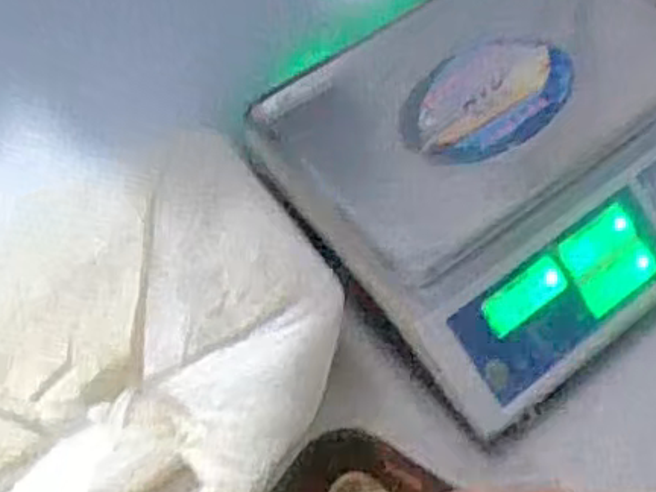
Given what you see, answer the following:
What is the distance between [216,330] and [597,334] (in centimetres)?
27.7

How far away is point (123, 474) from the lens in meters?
0.609

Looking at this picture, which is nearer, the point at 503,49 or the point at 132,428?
the point at 132,428

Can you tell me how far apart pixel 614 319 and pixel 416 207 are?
17.3cm

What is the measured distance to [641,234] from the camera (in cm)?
65.3

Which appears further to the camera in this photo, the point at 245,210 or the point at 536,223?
the point at 245,210

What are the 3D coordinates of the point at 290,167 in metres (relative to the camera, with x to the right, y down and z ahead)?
(-0.027, -0.060, 0.688)

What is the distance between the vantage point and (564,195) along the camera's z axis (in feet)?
2.089

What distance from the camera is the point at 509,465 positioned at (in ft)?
2.188

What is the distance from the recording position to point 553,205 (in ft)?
2.085

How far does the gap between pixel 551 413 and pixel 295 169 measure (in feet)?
0.888

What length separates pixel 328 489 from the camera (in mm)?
614

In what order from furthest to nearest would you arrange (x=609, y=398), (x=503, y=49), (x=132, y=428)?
(x=503, y=49) → (x=609, y=398) → (x=132, y=428)

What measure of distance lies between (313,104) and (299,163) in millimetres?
57

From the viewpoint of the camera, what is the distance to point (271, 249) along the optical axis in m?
0.680

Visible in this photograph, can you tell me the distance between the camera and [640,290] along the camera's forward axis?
0.650 m

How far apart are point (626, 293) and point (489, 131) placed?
0.166m

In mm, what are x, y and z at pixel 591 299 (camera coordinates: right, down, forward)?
(197, 42, 643)

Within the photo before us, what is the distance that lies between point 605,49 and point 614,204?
13.7 cm

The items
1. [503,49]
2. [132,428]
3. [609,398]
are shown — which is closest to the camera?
[132,428]

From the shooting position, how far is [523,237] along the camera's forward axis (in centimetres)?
63.5

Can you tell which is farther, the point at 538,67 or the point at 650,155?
the point at 538,67

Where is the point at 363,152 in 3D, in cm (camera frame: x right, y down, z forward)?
(2.8, -7.1, 67.4)
